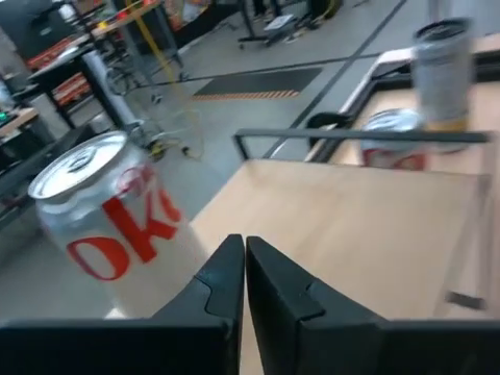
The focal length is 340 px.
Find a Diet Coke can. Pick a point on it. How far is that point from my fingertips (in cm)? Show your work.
Where the fingertips would meet: at (244, 249), depth ~ 11.0 cm
Diet Coke can: at (102, 225), depth ~ 15.3 cm
Ahead = object depth - fingertip depth = 15.3 - 11.0 = 4.3 cm
Right of the fingertips ~ -6.0 cm
Down from the fingertips ~ -0.3 cm
Total distance = sqrt(ahead**2 + right**2 + down**2) = sqrt(4.3**2 + (-6.0)**2 + (-0.3)**2) = 7.4 cm
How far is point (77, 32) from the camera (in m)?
2.97
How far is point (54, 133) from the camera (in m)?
2.93
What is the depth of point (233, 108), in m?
3.02
